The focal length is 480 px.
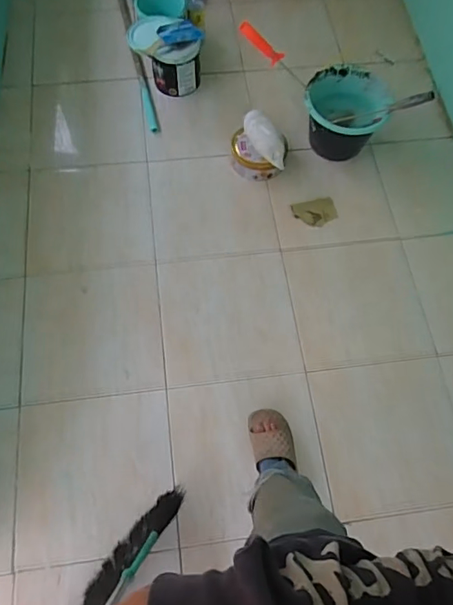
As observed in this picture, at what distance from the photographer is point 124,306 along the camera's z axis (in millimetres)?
1414

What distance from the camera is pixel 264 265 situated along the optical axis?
4.885 ft

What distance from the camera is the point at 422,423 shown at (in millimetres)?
1276

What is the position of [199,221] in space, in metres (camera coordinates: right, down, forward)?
(-0.091, -0.268, 1.578)

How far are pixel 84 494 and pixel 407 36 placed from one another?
6.792 ft

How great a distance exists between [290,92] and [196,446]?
4.340ft

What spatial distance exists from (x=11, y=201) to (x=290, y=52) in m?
1.255

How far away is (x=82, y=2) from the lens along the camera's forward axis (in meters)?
2.142

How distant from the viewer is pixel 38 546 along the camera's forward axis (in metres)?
1.151

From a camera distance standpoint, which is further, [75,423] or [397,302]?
[397,302]

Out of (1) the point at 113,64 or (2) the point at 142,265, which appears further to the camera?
(1) the point at 113,64

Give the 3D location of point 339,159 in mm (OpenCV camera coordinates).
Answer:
(395, -499, 1675)

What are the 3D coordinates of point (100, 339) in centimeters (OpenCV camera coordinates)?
(-36.1, 10.4, 136.8)

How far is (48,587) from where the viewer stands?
1115 mm

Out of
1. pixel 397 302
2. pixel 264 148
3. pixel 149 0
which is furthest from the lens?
pixel 149 0

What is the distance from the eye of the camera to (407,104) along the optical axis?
1455mm

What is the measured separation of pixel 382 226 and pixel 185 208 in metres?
0.652

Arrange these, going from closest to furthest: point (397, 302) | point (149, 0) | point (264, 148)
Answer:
point (397, 302)
point (264, 148)
point (149, 0)

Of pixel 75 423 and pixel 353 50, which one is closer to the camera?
pixel 75 423

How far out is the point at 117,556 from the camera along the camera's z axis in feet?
3.737

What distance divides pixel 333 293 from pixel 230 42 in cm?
122.4

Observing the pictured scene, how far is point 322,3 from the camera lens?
2.047m

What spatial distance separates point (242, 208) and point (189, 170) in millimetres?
240
